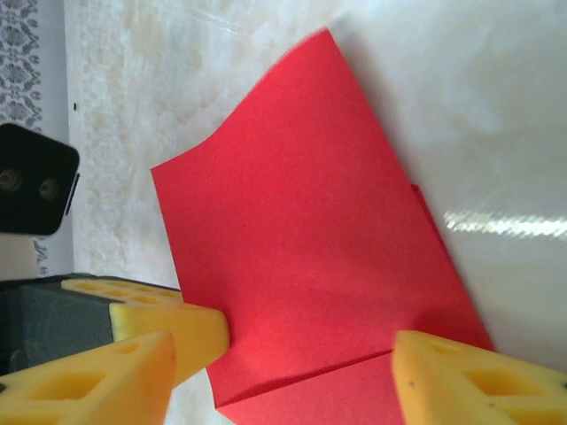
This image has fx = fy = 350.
Specify the displacement of the fingertips to the red paper at column 302, row 234, resolved along the gripper's left-right, up-down and forward-back axes.
0.6 centimeters to the right, 1.7 centimeters up and 3.2 centimeters forward in the gripper frame.
